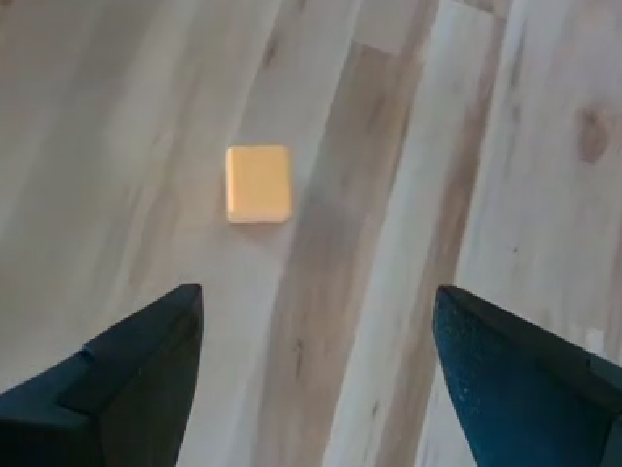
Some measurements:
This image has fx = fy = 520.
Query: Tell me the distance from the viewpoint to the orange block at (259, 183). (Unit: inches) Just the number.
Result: 9.3
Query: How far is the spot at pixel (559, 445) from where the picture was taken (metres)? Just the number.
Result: 0.070
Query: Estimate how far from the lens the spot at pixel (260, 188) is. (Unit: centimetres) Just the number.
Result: 23.6
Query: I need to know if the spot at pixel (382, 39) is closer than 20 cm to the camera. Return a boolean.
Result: false
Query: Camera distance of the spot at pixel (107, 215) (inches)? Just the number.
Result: 9.7
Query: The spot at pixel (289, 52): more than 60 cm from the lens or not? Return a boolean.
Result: false
